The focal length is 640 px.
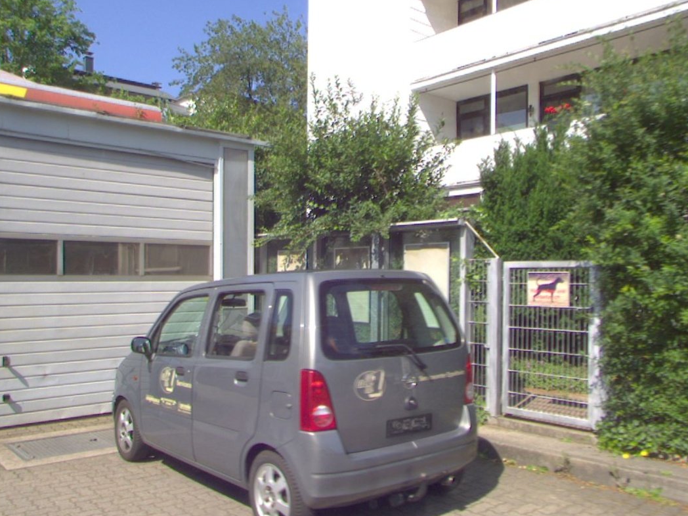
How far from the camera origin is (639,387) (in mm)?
5185

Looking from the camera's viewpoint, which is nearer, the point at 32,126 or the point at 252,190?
the point at 32,126

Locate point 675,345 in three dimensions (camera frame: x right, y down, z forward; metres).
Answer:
(2.50, 0.64, 5.01)

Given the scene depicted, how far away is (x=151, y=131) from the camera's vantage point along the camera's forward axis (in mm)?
7802

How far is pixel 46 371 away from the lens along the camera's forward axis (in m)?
6.93

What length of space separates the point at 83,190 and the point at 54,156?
0.46 meters

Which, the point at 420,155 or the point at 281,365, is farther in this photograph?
the point at 420,155

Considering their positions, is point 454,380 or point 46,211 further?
point 46,211

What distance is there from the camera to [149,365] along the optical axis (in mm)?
5216

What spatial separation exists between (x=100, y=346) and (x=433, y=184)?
426cm

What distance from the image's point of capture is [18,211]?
6760 mm

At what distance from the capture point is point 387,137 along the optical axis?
7554mm

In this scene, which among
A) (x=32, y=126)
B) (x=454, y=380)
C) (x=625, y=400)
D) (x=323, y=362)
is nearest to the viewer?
(x=323, y=362)

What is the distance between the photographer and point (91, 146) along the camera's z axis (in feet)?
24.0

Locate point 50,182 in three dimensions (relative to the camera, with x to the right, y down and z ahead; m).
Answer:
(-3.26, -0.80, 7.00)

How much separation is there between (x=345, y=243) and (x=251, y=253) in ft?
4.84

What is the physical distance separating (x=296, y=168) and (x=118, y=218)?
7.17 feet

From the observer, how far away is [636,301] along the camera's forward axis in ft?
15.8

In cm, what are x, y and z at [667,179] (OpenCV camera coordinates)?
(229, -54, 475)

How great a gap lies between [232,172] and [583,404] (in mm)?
5055

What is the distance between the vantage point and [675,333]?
503 centimetres

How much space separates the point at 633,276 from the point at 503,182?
129 inches

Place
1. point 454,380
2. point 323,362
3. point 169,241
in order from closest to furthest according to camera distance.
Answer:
point 323,362 → point 454,380 → point 169,241
